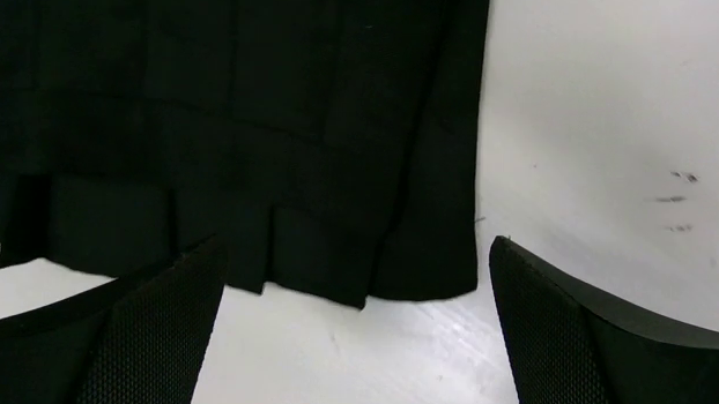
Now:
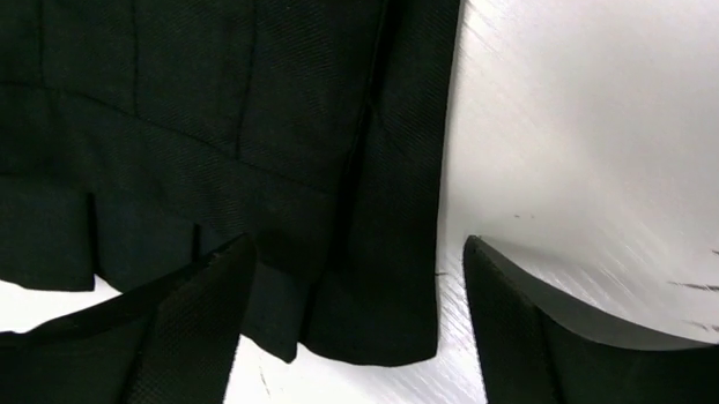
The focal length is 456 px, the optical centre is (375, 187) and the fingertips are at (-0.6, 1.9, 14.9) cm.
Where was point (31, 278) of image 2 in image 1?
[115, 267]
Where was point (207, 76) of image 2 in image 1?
[296, 82]
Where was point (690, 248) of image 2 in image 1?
[653, 173]
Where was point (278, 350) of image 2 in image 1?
[351, 301]
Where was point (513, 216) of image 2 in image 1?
[530, 168]
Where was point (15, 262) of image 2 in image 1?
[100, 254]
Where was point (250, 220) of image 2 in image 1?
[327, 193]
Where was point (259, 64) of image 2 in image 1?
[341, 70]
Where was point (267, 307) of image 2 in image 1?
[340, 267]
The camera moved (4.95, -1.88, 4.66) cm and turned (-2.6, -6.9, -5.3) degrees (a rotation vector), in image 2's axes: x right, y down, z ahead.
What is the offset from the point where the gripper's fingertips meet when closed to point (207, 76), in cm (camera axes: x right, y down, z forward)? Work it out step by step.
Match in image 1: (296, 82)
Lens distortion: small
Without the rotation = (296, 82) rotated by (2.6, 6.9, 5.3) degrees = (362, 57)
Disparity in x = 362 − 207 = 155 px
Pixels from centre = 362 − 375 = -13 px
Depth = (focal length × move right − pixels from centre × move ahead) / disparity = (456 × 4.95 − (-13) × 4.66) / 155 = (2257.2 − (-60.58)) / 155 = 2317.78 / 155 = 15.0 cm
Right of the camera = (x − centre x) × depth / focal length = (207 − 375) × 15.0 / 456 = -5.5 cm
Down from the camera = (y − centre y) × depth / focal length = (76 − 187) × 15.0 / 456 = -3.7 cm
From the fingertips = (right, down, depth) − fingertips = (-5.5, -3.7, 15.0) − (-0.6, 1.9, 14.9) = (-4.9, -5.6, 0.1) cm
Would closing now pinch that exact spot? no
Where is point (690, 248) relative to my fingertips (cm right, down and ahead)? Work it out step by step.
Match in image 1: (653, 173)
Lens distortion: small
Without the rotation = (653, 173) rotated by (2.6, 6.9, 5.3) degrees = (736, 181)
Disparity in y = 181 − 248 = -67 px
Pixels from centre = 181 − 187 = -6 px
Depth = (focal length × move down − pixels from centre × move ahead) / disparity = (456 × (-1.88) − (-6) × 4.66) / (-67) = (-857.28 − (-27.96)) / (-67) = -829.32 / (-67) = 12.4 cm
Right of the camera = (x − centre x) × depth / focal length = (690 − 375) × 12.4 / 456 = 8.6 cm
Down from the camera = (y − centre y) × depth / focal length = (248 − 187) × 12.4 / 456 = 1.7 cm
From the fingertips = (right, down, depth) − fingertips = (8.6, 1.7, 12.4) − (-0.6, 1.9, 14.9) = (9.2, -0.2, -2.5) cm
Would closing now pinch that exact spot? no
